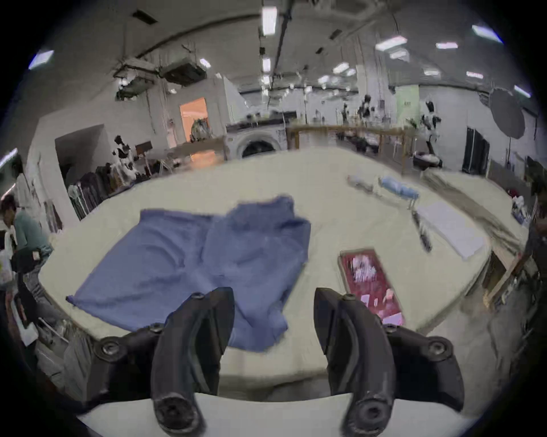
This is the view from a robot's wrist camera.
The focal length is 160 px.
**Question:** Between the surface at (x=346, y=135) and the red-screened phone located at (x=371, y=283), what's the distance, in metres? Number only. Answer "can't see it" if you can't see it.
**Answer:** 6.68

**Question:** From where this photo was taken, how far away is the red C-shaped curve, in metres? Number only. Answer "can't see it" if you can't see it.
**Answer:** can't see it

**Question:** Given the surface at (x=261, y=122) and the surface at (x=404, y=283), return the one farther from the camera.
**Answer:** surface at (x=261, y=122)

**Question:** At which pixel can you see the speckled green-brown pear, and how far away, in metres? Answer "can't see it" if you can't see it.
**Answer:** can't see it

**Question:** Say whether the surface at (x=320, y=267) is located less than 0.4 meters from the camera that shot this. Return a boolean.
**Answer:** true

